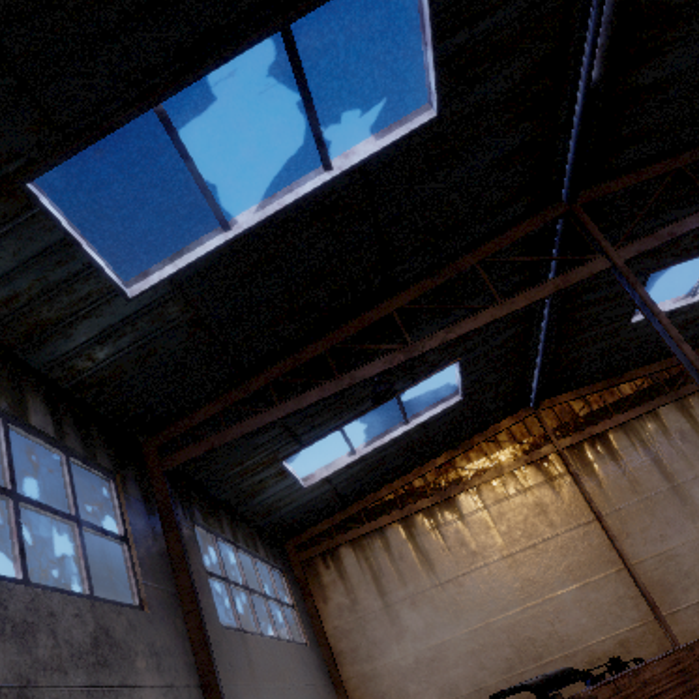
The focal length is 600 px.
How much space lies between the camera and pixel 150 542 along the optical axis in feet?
27.3

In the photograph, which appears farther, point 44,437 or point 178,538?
point 178,538

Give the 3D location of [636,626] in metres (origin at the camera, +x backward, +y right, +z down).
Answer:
(-13.94, 6.88, 6.71)

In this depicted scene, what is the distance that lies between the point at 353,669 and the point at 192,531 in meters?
7.44

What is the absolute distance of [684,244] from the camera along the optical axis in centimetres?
1260

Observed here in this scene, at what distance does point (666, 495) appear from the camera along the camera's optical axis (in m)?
15.4

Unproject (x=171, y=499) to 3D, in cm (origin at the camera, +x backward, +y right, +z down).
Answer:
(-919, -286, 242)

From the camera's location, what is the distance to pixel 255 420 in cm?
957

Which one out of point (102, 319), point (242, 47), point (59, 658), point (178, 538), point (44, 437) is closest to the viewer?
point (59, 658)

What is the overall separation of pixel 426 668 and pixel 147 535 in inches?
372

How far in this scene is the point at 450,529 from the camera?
629 inches

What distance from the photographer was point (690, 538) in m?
14.7

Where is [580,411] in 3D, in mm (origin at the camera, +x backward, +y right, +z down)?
(-16824, 6303, 1818)

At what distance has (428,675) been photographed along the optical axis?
14.2 meters

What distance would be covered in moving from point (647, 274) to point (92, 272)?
35.8 ft

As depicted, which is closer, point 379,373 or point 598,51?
point 598,51

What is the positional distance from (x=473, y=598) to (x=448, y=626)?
3.16 feet

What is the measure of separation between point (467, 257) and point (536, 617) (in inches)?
378

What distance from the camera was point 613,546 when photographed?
15.0m

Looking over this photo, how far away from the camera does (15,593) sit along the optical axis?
511cm

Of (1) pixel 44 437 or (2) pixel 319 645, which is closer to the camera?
(1) pixel 44 437

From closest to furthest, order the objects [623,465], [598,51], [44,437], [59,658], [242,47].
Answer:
[59,658] < [242,47] < [44,437] < [598,51] < [623,465]

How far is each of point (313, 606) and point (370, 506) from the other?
319 cm
